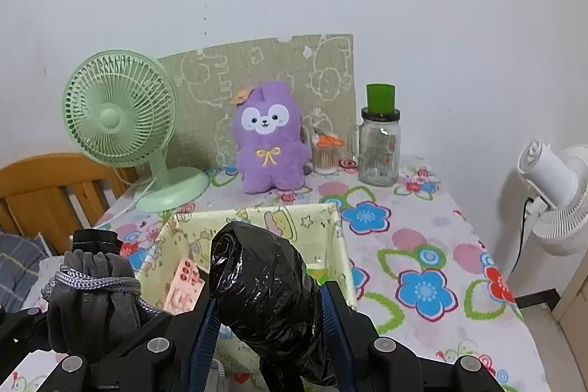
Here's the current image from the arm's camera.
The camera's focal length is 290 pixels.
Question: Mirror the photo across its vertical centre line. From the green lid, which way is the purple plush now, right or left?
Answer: right

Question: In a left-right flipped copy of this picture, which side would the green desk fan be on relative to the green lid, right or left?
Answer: right

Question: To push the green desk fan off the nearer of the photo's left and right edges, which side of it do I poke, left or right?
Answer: right

